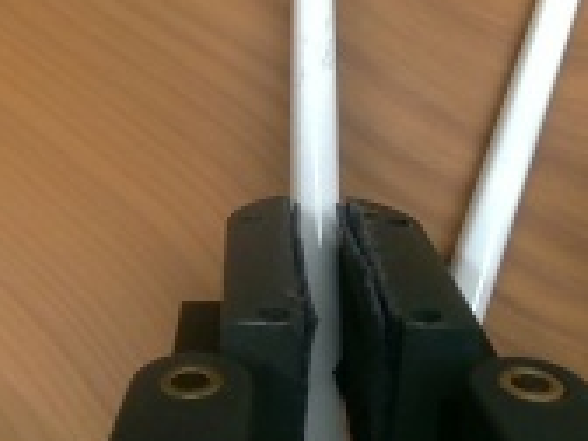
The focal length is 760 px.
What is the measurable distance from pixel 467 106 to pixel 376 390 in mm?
64

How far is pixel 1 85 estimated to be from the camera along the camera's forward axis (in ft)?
0.412

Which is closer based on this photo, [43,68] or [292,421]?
[292,421]

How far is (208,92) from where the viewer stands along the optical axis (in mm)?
126

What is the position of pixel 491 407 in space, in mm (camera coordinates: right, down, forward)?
(17, 16, 66)

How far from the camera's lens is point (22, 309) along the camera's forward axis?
118 millimetres

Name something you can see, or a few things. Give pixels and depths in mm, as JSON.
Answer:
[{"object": "stick", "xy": [309, 78], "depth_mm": 120}]

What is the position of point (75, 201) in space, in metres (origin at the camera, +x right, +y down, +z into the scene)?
(-0.036, -0.003, 0.122)

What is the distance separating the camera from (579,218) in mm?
123

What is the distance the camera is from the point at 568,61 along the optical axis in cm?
12.8

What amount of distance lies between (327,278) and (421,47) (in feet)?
0.166

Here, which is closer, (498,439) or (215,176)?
(498,439)

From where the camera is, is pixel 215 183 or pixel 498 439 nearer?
pixel 498 439

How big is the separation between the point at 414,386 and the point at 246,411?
1.8 centimetres

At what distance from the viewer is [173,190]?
4.83 inches

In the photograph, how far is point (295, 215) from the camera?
0.093 m

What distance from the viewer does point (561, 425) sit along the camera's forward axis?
2.52 inches

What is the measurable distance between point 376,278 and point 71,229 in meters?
0.060
